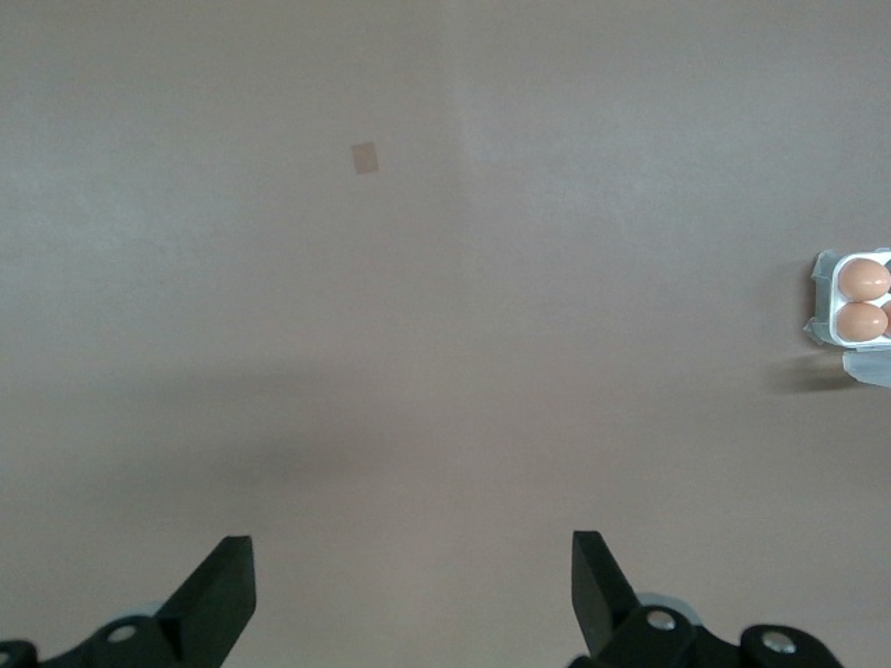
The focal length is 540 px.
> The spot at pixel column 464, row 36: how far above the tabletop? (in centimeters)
Approximately 0.0 centimetres
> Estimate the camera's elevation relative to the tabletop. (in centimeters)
Approximately 57.8 centimetres
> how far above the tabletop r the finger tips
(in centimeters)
Approximately 42.4 centimetres
